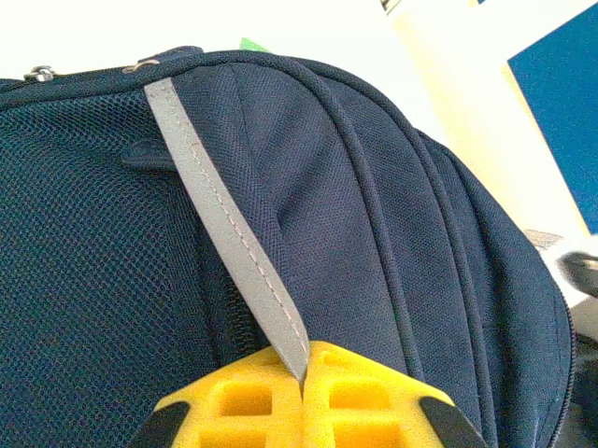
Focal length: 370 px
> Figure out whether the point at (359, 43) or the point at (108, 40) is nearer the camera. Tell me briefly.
Should be the point at (108, 40).
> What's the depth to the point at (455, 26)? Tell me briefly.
Roughly 69.3 centimeters from the viewpoint.
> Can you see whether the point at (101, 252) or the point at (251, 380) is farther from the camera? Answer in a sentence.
That would be the point at (101, 252).
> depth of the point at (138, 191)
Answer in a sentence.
The camera is 10.2 centimeters from the point at (138, 191).
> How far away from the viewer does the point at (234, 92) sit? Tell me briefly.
11.1 centimeters, roughly.
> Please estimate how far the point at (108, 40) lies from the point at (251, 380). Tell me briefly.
Just about 45.7 centimeters.
